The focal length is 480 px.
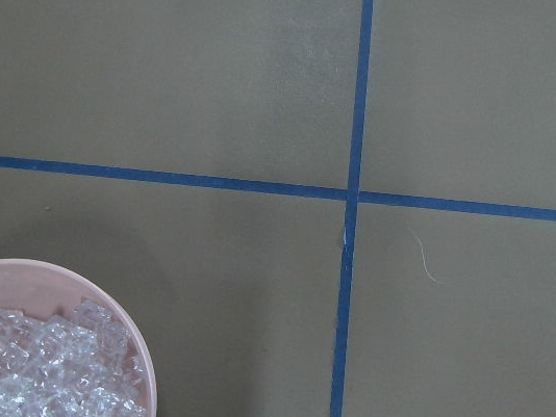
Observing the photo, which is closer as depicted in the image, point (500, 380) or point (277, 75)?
point (500, 380)

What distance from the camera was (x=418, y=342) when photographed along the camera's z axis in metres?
0.408

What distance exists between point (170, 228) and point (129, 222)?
3.7 cm

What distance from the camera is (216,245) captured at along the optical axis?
0.426 metres

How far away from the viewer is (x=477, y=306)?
41.2cm

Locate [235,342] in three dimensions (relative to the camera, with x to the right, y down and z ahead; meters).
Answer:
(-0.036, 0.113, 0.410)

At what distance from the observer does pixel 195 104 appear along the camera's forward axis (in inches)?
17.72

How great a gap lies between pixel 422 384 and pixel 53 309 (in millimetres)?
308

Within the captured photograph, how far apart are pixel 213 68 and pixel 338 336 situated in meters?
0.271

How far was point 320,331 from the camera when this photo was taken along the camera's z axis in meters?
0.411

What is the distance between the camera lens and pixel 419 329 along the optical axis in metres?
0.409

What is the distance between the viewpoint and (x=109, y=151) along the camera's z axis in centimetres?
44.4

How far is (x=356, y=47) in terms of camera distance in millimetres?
458

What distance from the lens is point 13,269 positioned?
34.2 cm

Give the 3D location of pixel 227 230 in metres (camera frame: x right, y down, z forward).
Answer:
(-0.045, 0.019, 0.428)

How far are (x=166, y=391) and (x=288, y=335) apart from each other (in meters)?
0.111

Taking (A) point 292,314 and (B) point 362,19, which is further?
(B) point 362,19

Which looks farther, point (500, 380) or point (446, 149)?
point (446, 149)

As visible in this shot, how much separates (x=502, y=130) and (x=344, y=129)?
145 mm

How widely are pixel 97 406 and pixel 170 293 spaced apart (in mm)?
101

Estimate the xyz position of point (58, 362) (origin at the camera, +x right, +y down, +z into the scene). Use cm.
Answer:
(-16.7, 11.7, 37.1)
